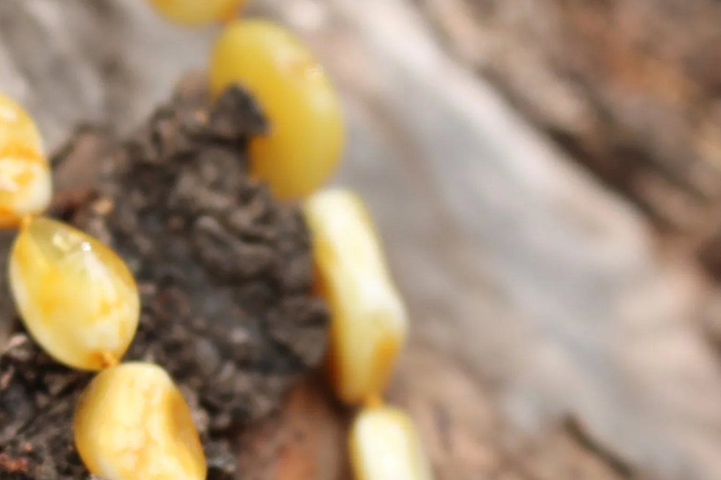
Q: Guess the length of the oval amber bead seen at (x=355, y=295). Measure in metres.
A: It measures roughly 0.015 metres.
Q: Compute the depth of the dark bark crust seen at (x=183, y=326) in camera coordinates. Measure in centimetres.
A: Estimated at 10.2 centimetres.
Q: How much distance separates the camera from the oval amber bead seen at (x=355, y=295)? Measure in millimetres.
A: Around 109 millimetres.
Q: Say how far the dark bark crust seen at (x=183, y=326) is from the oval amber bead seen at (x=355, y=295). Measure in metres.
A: 0.013 metres
